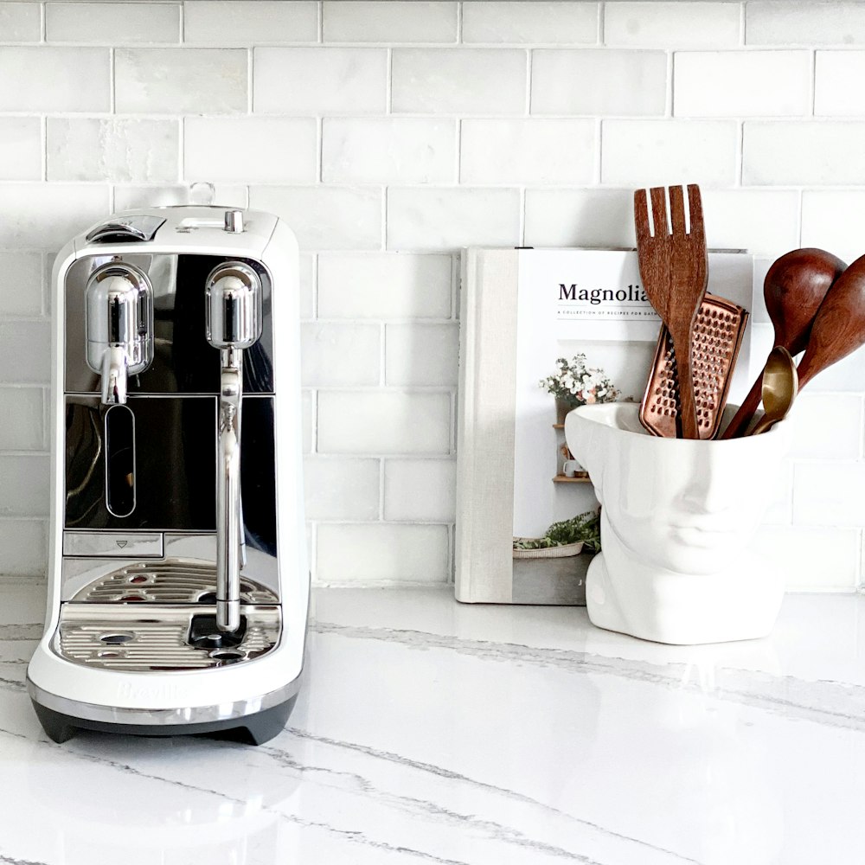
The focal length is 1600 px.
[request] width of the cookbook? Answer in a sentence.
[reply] From the image, the width of the cookbook is estimated at 203 millimetres.
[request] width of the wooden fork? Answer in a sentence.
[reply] From the image, the width of the wooden fork is estimated at 46 millimetres.
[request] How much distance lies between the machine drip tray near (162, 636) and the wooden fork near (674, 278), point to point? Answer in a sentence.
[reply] distance from the machine drip tray near (162, 636) to the wooden fork near (674, 278) is roughly 446 millimetres
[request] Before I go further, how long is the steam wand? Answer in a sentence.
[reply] The maximum extent of the steam wand is roughly 214 millimetres.
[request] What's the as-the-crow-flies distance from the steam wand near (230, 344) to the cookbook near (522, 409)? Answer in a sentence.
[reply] The distance from the steam wand near (230, 344) to the cookbook near (522, 409) is 316 millimetres.
